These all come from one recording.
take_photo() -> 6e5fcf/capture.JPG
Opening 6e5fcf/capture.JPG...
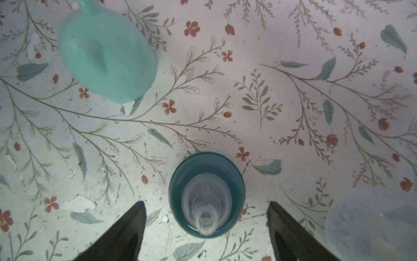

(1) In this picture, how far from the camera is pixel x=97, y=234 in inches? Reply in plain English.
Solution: Pixel x=97, y=234 lies at roughly 5.4 inches from the camera.
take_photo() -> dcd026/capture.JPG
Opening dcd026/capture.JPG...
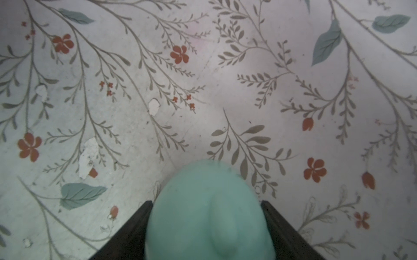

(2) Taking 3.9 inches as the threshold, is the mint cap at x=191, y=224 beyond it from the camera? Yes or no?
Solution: No.
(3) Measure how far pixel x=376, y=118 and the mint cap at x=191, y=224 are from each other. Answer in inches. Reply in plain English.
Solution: From pixel x=376, y=118 to the mint cap at x=191, y=224 it is 5.8 inches.
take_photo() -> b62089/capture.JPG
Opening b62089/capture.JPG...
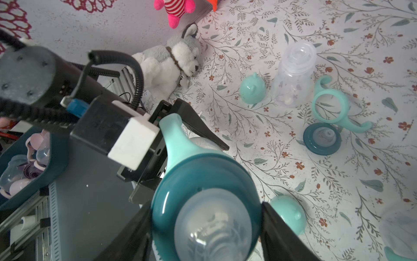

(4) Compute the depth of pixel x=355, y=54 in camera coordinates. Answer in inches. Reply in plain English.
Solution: From where the picture was taken, pixel x=355, y=54 is about 13.9 inches away.
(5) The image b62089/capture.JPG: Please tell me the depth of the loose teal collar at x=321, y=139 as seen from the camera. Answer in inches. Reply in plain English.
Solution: The loose teal collar at x=321, y=139 lies at roughly 12.2 inches from the camera.
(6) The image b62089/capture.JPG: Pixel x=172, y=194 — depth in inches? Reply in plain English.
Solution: The scene depth at pixel x=172, y=194 is 3.1 inches.
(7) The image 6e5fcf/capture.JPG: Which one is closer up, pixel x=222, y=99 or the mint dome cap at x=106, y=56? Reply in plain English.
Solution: Of pixel x=222, y=99 and the mint dome cap at x=106, y=56, the one in front from the camera's view is the mint dome cap at x=106, y=56.
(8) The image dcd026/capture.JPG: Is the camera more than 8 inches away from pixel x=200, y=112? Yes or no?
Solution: No.
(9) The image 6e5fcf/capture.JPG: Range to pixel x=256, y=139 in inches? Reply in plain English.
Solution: The camera sees pixel x=256, y=139 at a depth of 5.6 inches.
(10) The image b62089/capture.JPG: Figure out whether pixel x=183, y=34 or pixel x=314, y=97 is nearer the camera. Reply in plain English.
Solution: In the depth comparison of pixel x=314, y=97 and pixel x=183, y=34, the closer one is pixel x=314, y=97.
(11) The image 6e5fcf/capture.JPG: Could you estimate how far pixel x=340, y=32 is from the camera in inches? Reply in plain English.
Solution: The camera is separated from pixel x=340, y=32 by 5.9 inches.
